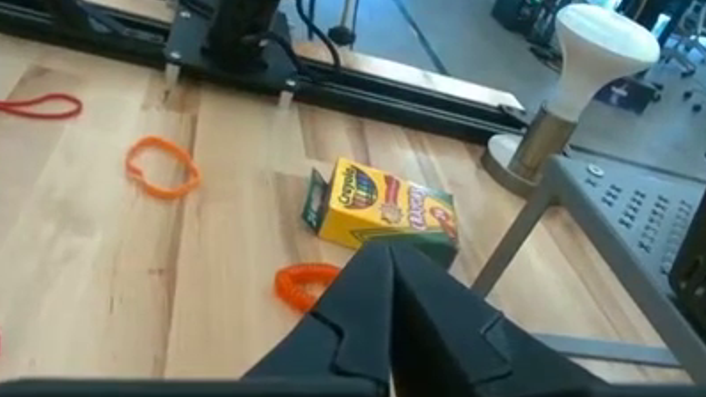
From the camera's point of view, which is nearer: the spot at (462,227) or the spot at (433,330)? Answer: spot at (433,330)
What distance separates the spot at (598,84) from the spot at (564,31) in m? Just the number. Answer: 0.059
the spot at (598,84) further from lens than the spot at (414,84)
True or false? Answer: False.
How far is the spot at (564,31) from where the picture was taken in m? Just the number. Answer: 0.499
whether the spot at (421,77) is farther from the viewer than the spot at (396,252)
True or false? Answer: True.
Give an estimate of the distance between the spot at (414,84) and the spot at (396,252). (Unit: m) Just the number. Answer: 0.610
